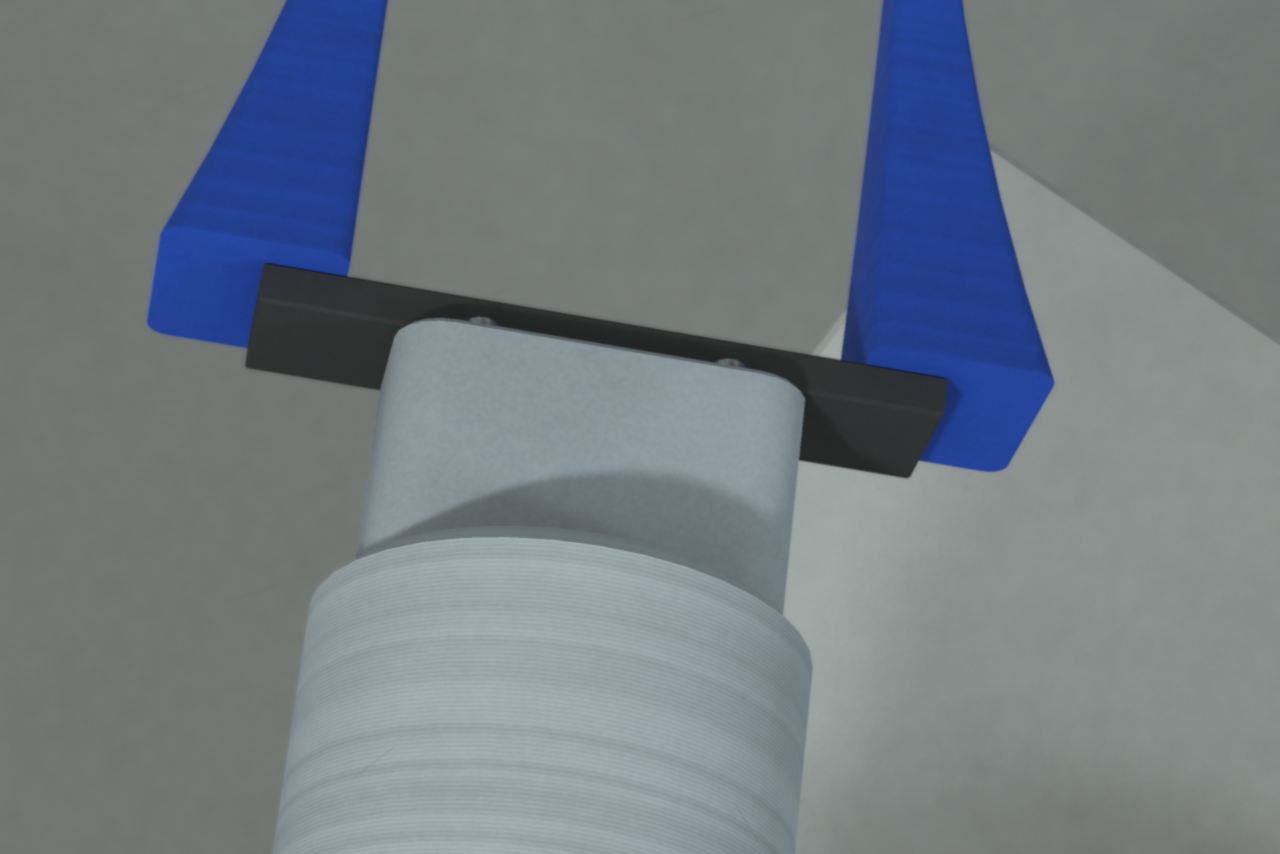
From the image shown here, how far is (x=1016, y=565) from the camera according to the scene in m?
1.028

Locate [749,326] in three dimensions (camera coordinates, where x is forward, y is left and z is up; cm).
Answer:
(194.7, -4.5, 4.2)

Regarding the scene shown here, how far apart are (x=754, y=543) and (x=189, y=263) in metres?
0.086

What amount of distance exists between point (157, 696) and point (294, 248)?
51.35 inches

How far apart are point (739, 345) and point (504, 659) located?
0.069 meters

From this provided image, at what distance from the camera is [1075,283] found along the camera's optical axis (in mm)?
1045

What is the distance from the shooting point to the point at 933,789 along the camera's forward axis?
101.6 centimetres

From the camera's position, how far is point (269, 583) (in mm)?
1926

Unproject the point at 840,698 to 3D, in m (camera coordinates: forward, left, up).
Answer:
(1.022, -0.044, -0.059)

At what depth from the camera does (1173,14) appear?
1.976 meters

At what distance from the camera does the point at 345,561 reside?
192.7 centimetres

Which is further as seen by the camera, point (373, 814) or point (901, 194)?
point (901, 194)

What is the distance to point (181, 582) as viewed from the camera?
1.928 meters

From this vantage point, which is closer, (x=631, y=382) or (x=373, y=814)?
(x=373, y=814)

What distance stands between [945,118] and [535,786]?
0.130 metres

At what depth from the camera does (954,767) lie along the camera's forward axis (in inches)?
40.03

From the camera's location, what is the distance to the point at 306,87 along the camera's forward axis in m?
0.642

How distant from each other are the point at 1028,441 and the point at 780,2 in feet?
3.173

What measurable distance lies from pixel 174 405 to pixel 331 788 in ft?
4.478

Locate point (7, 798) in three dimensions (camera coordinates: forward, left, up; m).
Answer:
(1.906, 0.257, -0.151)
